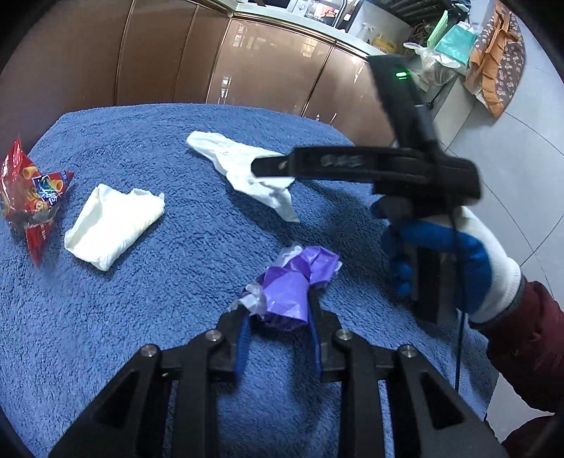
Q1. Okay, the spot at [461, 181] versus the spot at [337, 313]: which one's closer to the camera?
a: the spot at [337, 313]
b: the spot at [461, 181]
A1. b

Q2. What is the distance between the purple wrapper at [293, 282] and the spot at [461, 181], measured point to point?
a: 110 millimetres
b: 183 millimetres
A2. a

Q3. Give me the range from the camera to the purple wrapper at [293, 282].
a: 107 millimetres
b: 29 millimetres
c: 55 millimetres
d: 208 millimetres
A3. a

Q4. What distance separates the spot at [260, 58] from the camera?
a: 658 millimetres
b: 1057 millimetres
A4. a

Q5. Of the spot at [339, 359] and the spot at [208, 290], which lies nearer to the camera?
a: the spot at [339, 359]
b: the spot at [208, 290]
A5. a

